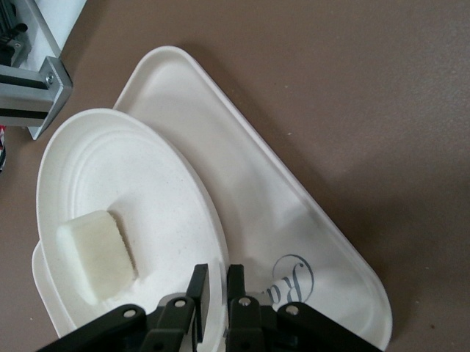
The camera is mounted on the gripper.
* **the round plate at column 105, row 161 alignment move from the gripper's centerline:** Left 95 mm; up 64 mm.
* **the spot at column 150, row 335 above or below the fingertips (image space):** Below.
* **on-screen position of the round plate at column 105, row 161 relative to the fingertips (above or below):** Above.
